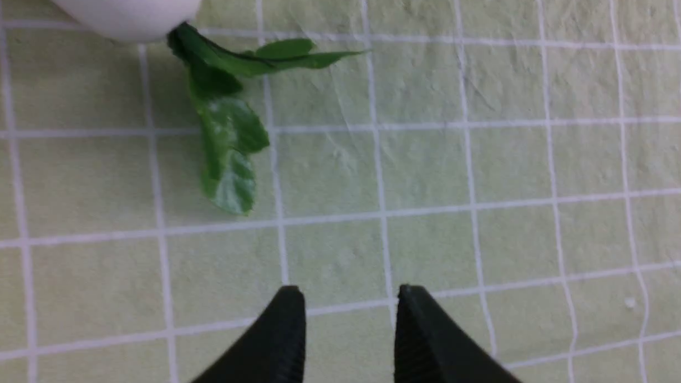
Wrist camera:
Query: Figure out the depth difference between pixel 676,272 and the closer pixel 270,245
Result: 6.6 centimetres
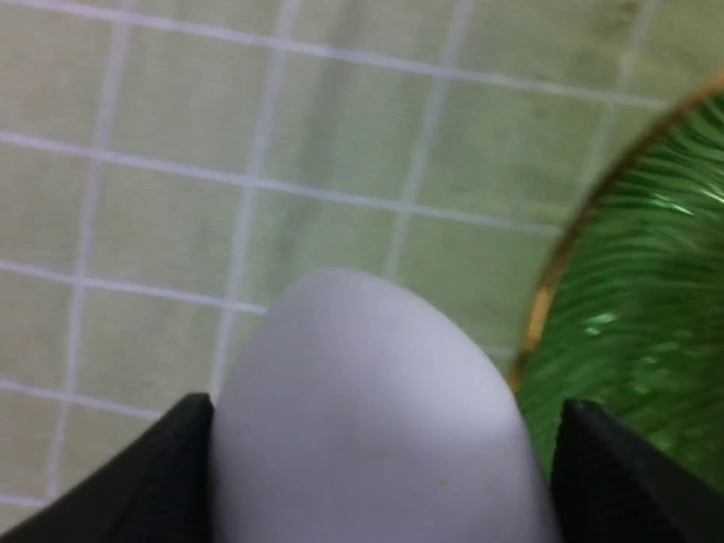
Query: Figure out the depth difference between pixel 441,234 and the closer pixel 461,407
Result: 10.0 centimetres
